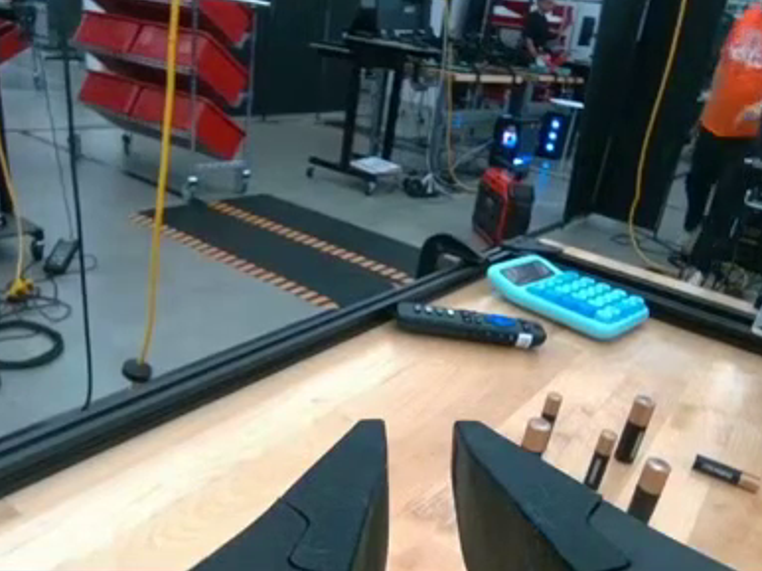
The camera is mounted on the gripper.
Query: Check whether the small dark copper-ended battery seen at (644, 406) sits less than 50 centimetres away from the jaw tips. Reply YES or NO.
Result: YES
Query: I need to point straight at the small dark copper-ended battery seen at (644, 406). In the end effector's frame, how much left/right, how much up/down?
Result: 17.1 centimetres to the right, 13.0 centimetres down
